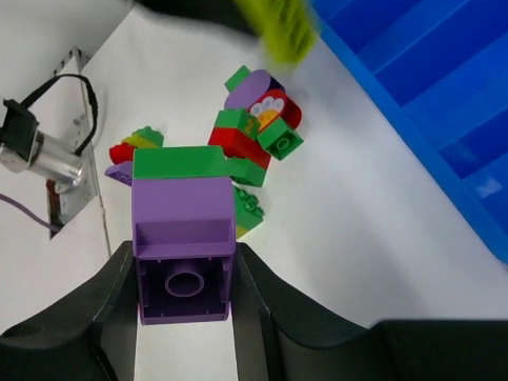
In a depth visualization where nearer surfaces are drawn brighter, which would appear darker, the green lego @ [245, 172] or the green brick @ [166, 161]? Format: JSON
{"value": "the green lego"}
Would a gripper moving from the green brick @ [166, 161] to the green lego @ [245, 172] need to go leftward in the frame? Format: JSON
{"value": "no"}
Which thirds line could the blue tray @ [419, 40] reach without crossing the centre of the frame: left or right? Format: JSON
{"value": "right"}
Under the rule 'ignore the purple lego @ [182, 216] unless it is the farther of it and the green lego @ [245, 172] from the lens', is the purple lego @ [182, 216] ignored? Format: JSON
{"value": "yes"}
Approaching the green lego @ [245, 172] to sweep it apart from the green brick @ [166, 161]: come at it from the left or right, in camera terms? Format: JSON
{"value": "left"}
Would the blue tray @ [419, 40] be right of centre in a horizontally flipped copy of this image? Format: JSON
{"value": "no"}
